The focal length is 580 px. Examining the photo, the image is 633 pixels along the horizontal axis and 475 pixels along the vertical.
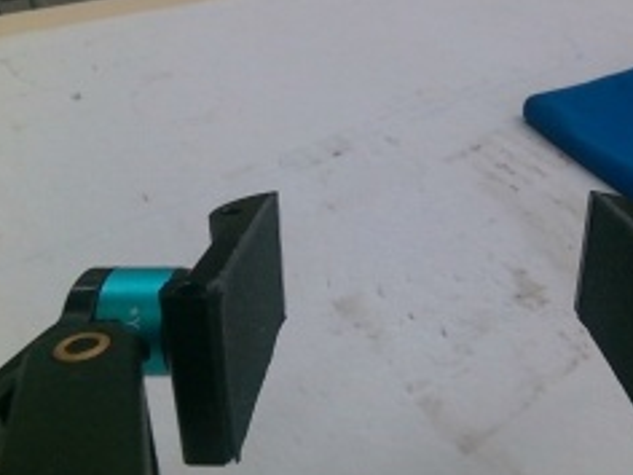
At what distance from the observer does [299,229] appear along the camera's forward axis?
260 mm

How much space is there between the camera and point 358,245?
0.253m

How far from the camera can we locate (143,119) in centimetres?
32.1

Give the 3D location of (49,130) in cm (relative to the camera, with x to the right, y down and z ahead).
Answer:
(-13.5, -5.5, 31.2)

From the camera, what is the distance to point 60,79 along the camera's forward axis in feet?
1.146

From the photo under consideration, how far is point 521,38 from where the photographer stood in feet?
1.347

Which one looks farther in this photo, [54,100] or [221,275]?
[54,100]

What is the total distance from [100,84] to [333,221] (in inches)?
6.88

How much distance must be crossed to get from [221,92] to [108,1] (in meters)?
0.157

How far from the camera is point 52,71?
356 millimetres

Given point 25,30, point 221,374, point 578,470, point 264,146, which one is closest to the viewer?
point 221,374

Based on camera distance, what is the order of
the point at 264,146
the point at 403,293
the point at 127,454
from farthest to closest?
the point at 264,146, the point at 403,293, the point at 127,454

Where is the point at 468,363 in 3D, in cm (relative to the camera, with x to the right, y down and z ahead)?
(5.6, 4.6, 20.9)

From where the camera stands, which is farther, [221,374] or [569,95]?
[569,95]

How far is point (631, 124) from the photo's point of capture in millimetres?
312

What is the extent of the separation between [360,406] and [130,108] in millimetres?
217

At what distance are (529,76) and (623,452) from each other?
0.259 metres

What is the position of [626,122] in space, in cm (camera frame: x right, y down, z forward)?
(17.7, -6.6, 31.3)

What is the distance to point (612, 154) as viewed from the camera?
293 millimetres

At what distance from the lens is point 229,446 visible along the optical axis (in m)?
0.083

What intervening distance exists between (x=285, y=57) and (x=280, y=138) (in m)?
0.090

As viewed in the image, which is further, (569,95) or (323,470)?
(569,95)

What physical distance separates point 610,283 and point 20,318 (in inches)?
8.04
